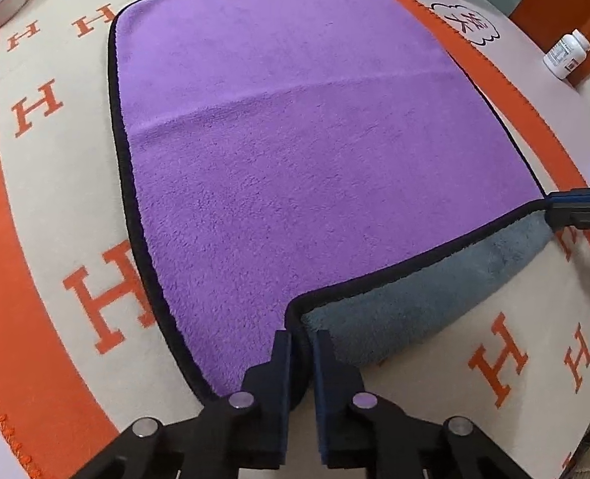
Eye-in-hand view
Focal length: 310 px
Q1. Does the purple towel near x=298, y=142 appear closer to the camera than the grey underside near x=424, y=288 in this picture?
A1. No.

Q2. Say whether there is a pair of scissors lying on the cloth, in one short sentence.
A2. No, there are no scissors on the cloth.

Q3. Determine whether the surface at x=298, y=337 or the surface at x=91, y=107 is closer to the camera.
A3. surface at x=298, y=337

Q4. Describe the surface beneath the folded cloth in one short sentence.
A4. It is a cream and orange fabric patterned with letter Hs.

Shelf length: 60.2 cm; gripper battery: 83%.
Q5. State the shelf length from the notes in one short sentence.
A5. The shelf length is 60.2 cm.

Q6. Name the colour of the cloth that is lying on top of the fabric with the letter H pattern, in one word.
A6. Purple

